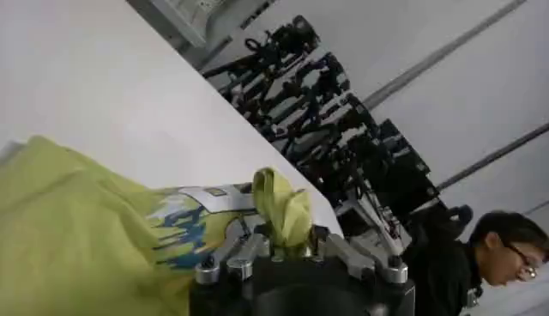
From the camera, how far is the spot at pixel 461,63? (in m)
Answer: 1.9
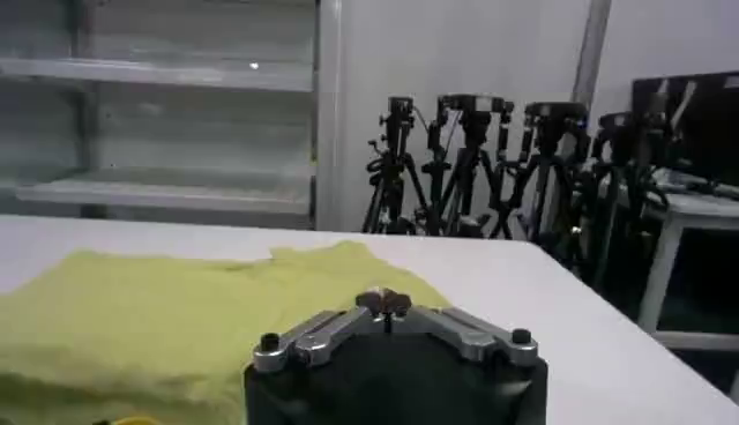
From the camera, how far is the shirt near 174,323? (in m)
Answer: 0.4
